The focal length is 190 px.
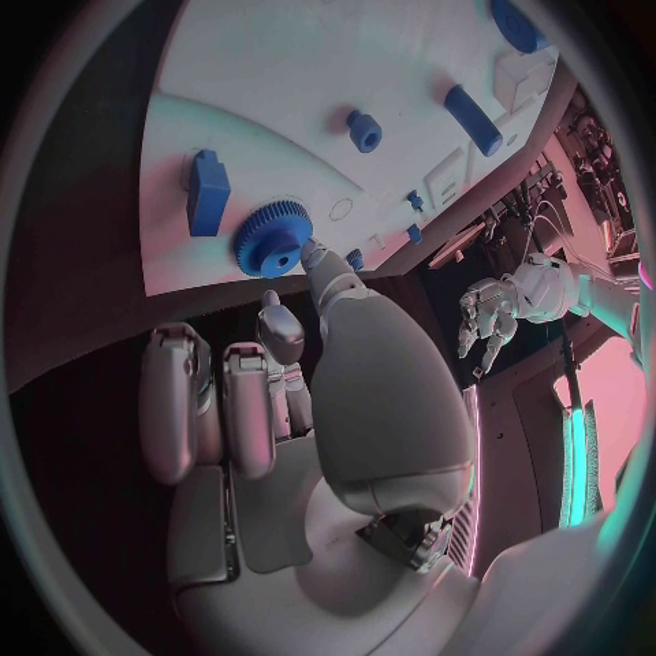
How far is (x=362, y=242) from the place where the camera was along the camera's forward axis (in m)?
0.237

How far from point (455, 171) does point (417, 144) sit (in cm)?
9.6

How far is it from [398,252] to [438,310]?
2.392 metres

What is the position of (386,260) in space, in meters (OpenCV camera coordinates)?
(0.139, -0.120, 0.385)

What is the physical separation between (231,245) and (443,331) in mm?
2771

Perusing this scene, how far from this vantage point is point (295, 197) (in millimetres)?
112

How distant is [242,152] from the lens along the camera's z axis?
2.63 inches

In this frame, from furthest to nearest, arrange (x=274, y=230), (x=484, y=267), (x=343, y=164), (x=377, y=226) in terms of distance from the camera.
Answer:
(x=484, y=267) → (x=377, y=226) → (x=274, y=230) → (x=343, y=164)

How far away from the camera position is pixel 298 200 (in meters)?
0.116

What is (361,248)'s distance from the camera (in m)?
0.250

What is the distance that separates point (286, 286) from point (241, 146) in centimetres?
19.2

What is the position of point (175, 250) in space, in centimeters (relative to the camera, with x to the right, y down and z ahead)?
(-9.1, -3.8, 8.9)

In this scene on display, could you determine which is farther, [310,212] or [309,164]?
[310,212]

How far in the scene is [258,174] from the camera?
0.083m

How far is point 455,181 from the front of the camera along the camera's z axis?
173 millimetres

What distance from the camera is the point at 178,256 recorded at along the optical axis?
3.71 inches

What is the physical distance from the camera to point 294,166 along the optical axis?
90mm

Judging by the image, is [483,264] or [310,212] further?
[483,264]

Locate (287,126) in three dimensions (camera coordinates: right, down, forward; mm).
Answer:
(-14, -66, 57)

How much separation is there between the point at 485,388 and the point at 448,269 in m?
1.411

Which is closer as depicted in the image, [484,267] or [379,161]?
[379,161]

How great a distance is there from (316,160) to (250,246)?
0.061m

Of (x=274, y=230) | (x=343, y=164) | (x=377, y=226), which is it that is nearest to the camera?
(x=343, y=164)
